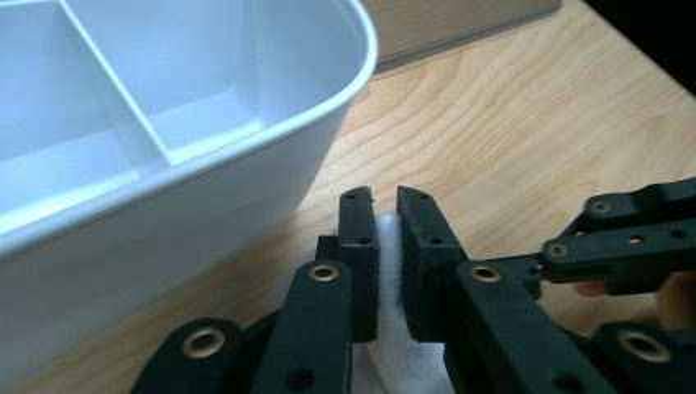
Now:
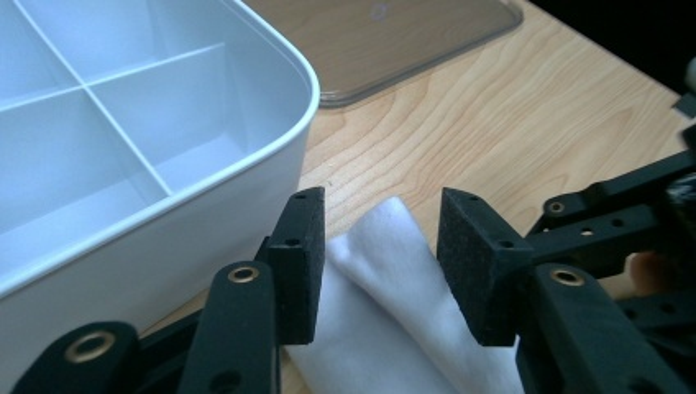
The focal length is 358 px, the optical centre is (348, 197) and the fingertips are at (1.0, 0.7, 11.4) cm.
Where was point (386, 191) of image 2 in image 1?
[410, 177]
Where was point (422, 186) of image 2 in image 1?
[449, 176]
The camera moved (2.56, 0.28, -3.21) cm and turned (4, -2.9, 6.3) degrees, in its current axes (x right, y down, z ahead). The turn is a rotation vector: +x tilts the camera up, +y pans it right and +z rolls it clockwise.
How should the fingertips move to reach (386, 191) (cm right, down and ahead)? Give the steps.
In image 1: (410, 177)
Lens distortion: small
Corrected for the turn = (410, 177) rotated by (-4, 2.9, -6.3) degrees = (427, 194)
Parallax in x = 427 - 386 = 41 px
Pixels from centre = 427 - 348 = 79 px
Depth = (focal length * move right - pixels from centre * move ahead) / parallax = (358 * 2.56 - 79 * (-3.21)) / 41 = (916.48 - (-253.59)) / 41 = 1170.07 / 41 = 28.5 cm
Right of the camera = (x - centre x) * depth / focal length = (386 - 348) * 28.5 / 358 = 3.0 cm
Down from the camera = (y - centre y) * depth / focal length = (191 - 197) * 28.5 / 358 = -0.5 cm
Offset = (right, down, depth) - fingertips = (3.0, -0.5, 28.5) - (1.0, 0.7, 11.4) = (2.0, -1.2, 17.1) cm
Is that point where the fingertips would close? no
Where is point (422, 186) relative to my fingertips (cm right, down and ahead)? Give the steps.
In image 1: (449, 176)
Lens distortion: small
Corrected for the turn = (449, 176) rotated by (-4, 2.9, -6.3) degrees = (467, 189)
Parallax in x = 467 - 422 = 45 px
Pixels from centre = 467 - 348 = 119 px
Depth = (focal length * move right - pixels from centre * move ahead) / parallax = (358 * 2.56 - 119 * (-3.21)) / 45 = (916.48 - (-381.99)) / 45 = 1298.47 / 45 = 28.9 cm
Right of the camera = (x - centre x) * depth / focal length = (422 - 348) * 28.9 / 358 = 6.0 cm
Down from the camera = (y - centre y) * depth / focal length = (186 - 197) * 28.9 / 358 = -0.9 cm
Offset = (right, down, depth) - fingertips = (6.0, -0.9, 28.9) - (1.0, 0.7, 11.4) = (5.0, -1.6, 17.5) cm
Is that point where the fingertips would close? no
